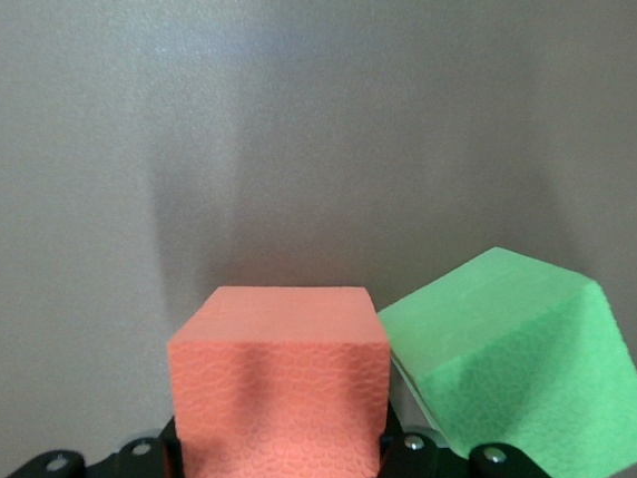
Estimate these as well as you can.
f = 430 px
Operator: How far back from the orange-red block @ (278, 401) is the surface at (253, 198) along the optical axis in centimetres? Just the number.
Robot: 5.5
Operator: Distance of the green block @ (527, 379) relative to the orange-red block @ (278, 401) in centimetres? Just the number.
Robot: 7.1
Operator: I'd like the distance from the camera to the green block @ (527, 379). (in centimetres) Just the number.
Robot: 12.3
